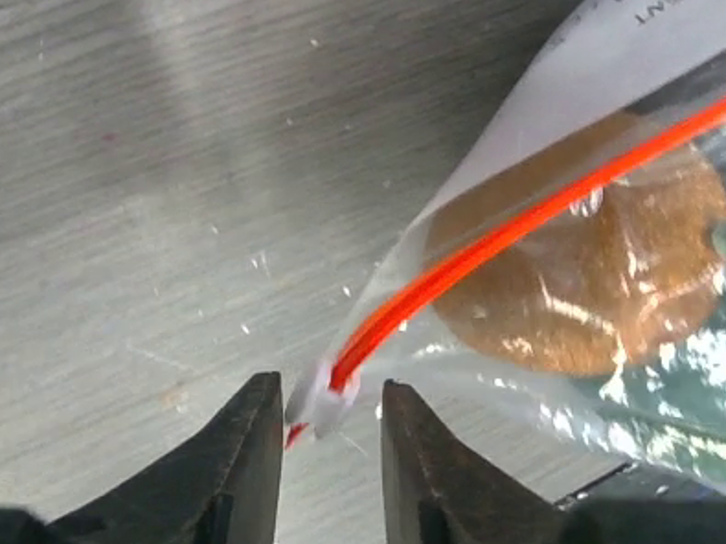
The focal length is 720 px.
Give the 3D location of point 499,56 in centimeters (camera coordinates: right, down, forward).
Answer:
(4.0, -6.3, 21.6)

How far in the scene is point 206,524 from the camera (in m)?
0.072

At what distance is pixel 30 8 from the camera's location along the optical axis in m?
0.153

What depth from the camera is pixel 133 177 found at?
7.12 inches

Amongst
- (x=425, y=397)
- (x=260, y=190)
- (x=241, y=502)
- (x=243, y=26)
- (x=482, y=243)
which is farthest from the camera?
(x=425, y=397)

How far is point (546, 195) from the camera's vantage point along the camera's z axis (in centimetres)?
13.5

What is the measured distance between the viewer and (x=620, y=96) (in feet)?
0.472

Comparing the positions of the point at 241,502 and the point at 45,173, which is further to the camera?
the point at 45,173

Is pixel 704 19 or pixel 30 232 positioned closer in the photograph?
pixel 704 19

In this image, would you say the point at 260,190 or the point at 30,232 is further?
the point at 260,190

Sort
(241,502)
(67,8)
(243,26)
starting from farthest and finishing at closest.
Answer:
(243,26)
(67,8)
(241,502)

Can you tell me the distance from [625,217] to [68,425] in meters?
0.160

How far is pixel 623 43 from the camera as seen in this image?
6.09 inches

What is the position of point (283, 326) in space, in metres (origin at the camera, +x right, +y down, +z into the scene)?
(-0.025, 0.017, 0.225)

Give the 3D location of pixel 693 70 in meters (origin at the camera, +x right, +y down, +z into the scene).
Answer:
(0.062, -0.038, 0.138)

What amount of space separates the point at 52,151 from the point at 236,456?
10.6 cm

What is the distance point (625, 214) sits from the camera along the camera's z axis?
155 millimetres

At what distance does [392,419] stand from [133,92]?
0.105 metres

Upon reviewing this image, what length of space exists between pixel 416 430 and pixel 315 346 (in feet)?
0.418

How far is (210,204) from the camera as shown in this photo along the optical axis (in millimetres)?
194

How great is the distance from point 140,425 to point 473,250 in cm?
13.2

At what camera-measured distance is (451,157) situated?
22.4 centimetres

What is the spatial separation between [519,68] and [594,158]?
95 mm
